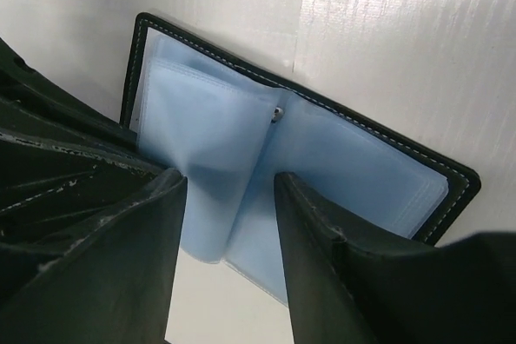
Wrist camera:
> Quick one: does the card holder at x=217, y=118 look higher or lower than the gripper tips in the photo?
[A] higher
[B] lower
[A]
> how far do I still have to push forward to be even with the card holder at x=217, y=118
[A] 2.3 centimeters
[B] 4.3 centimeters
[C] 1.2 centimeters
[C]
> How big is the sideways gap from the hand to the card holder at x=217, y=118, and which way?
0.5 centimeters left
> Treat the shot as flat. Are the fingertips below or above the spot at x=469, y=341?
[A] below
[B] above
[B]
